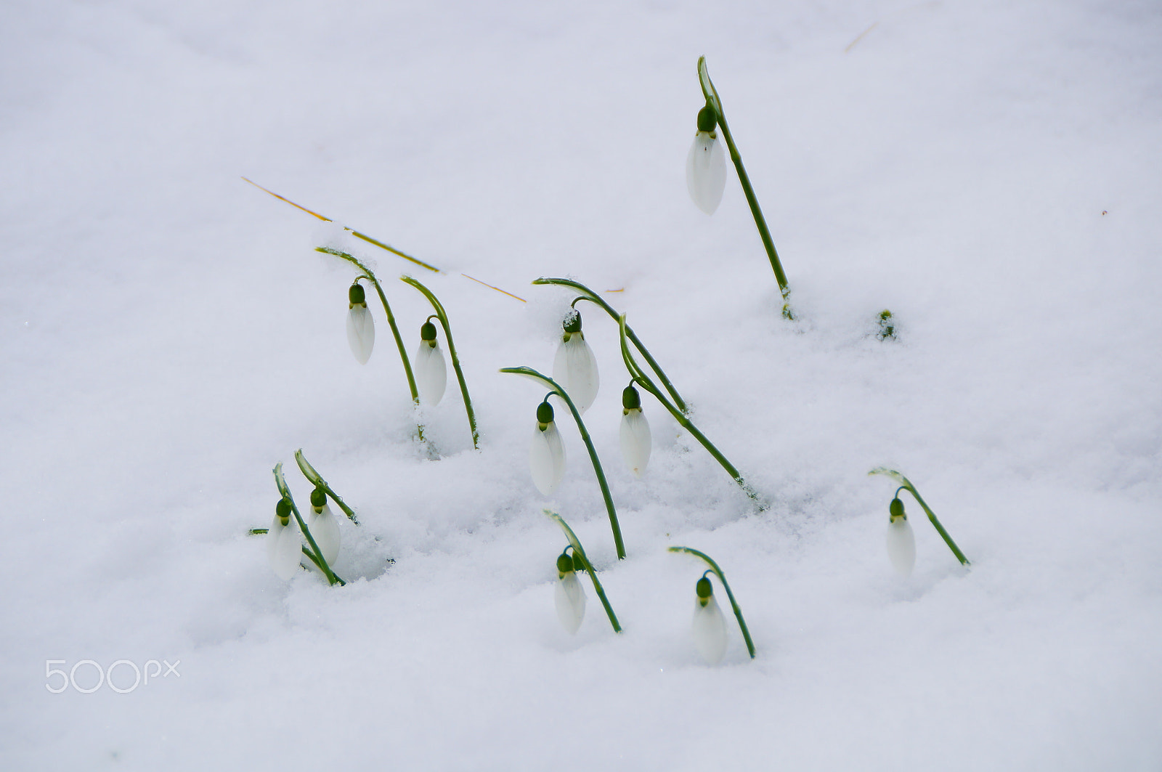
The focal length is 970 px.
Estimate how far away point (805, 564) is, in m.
0.26
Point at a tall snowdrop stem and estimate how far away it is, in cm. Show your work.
Pixel: (745, 181)
Opposite edges: (699, 58), (794, 317)
Apparent size = √((794 − 699)² + (317 − 58)²) = 276 px
True size ≈ 7.5 cm
Distance = focal length × true size ÷ apparent size = 970 × 7.5 ÷ 276 = 26.4 cm
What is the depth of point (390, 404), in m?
0.32
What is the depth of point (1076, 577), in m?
0.23
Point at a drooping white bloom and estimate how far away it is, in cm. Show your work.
Pixel: (577, 365)
Opposite edges: (569, 317), (584, 412)
Apparent size = √((584 − 569)² + (412 − 317)²) = 96 px
True size ≈ 2.4 cm
Distance = focal length × true size ÷ apparent size = 970 × 2.4 ÷ 96 = 24.2 cm
